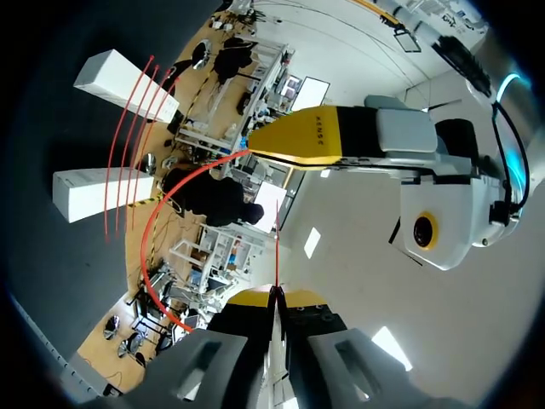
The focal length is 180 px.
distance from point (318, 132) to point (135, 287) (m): 2.73
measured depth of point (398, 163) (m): 0.07
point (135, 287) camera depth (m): 1.68
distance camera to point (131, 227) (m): 1.43
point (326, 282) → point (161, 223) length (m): 2.65
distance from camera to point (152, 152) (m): 1.41
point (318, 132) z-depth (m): 0.08
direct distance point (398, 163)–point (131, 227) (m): 2.11
